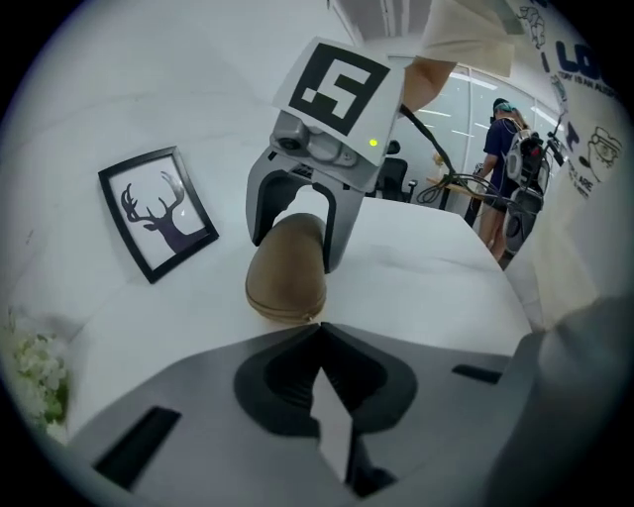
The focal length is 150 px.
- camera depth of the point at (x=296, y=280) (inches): 5
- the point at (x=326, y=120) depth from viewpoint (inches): 3
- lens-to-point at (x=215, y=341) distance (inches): 5
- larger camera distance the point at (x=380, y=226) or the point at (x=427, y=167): point at (x=427, y=167)
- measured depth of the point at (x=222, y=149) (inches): 11
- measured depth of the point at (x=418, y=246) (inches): 10
